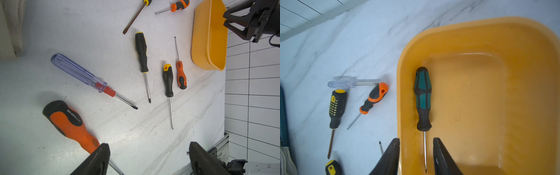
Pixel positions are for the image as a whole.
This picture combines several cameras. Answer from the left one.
dist the table at (43, 37) to the orange screwdriver at (70, 123): 4.8 inches
point (62, 51) camera depth: 6.6 inches
which nearer point (147, 171) vs the table at (43, 37): the table at (43, 37)
the orange screwdriver at (70, 123) distance from lens: 5.9 inches
viewer distance to point (110, 16): 8.1 inches
